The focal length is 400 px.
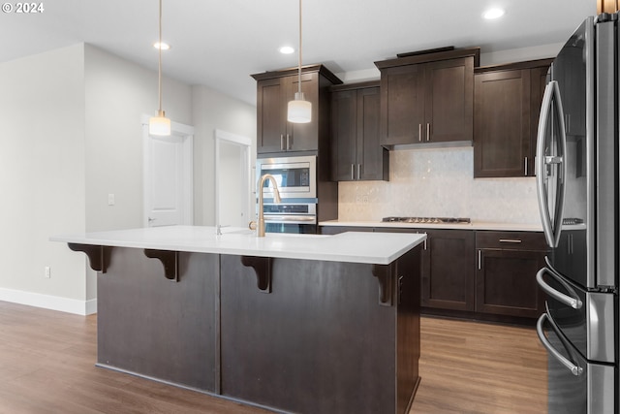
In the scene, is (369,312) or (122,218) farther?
(122,218)

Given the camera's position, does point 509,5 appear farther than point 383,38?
No

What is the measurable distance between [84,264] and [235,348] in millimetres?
2530

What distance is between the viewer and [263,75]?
464 centimetres

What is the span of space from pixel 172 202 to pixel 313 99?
7.34 feet

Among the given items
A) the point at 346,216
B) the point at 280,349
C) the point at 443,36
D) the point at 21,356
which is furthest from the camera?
the point at 346,216

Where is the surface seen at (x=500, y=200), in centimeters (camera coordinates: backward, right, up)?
(-421, 201, 7)

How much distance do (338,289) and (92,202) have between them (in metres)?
3.11

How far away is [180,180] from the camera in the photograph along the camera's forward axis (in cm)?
523

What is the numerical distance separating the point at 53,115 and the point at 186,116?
1.56 meters

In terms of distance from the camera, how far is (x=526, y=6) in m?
3.19

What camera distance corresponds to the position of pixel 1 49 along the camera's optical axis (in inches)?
163

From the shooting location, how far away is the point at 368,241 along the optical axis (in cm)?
213

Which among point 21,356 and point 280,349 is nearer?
point 280,349

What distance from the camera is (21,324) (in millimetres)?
3697

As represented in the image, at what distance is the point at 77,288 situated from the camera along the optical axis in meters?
4.06

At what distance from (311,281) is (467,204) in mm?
2835

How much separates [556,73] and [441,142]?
7.61 ft

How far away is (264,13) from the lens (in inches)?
131

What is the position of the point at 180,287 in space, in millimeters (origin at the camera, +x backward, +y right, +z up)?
(-2436, -789, -490)

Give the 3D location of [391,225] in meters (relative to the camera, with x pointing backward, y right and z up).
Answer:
(-4.03, 0.83, -0.19)

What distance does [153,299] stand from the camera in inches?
99.4

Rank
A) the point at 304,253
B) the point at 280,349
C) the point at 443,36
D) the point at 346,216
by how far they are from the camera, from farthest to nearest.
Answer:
1. the point at 346,216
2. the point at 443,36
3. the point at 280,349
4. the point at 304,253
